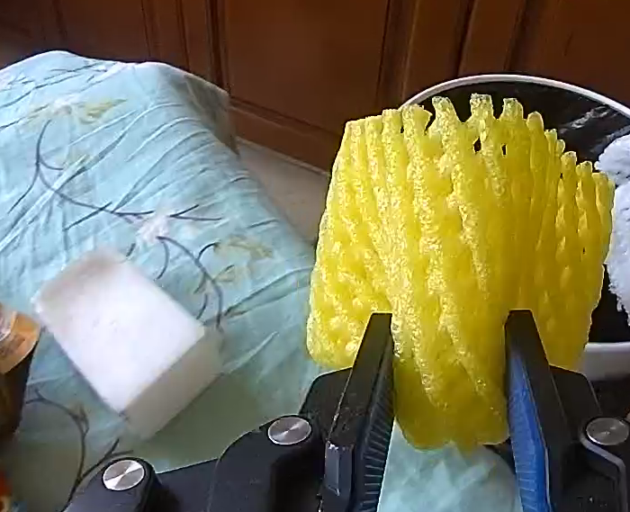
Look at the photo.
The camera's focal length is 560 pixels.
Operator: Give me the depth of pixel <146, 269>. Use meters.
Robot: 0.271 meters, roughly.
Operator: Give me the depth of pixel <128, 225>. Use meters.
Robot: 0.288 meters, roughly.
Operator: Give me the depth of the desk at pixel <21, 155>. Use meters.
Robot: 0.323 meters, roughly.
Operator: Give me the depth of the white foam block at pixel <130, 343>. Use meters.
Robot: 0.209 meters, roughly.
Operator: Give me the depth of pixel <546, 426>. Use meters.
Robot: 0.078 meters, roughly.
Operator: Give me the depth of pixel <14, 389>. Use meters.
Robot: 0.211 meters, roughly.
